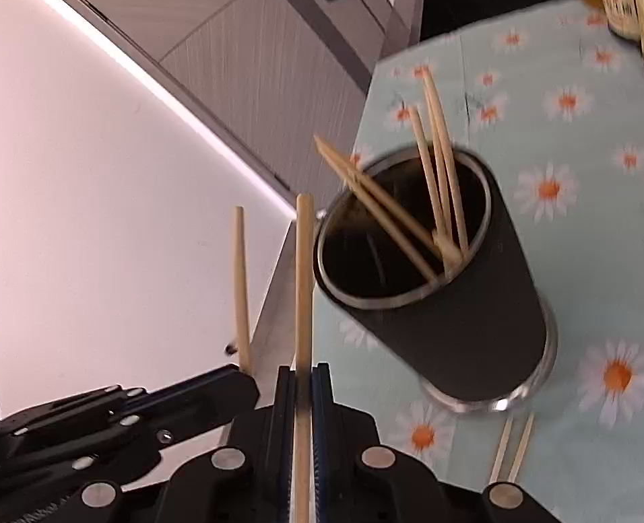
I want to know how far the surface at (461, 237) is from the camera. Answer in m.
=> ~0.216 m
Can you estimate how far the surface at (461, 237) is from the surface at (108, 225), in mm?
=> ~1376 mm
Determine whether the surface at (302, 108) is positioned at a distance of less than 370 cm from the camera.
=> yep
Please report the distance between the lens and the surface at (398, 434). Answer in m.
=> ~0.305 m
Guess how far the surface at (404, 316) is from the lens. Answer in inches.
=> ~7.1 in
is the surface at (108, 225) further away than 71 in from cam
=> nope
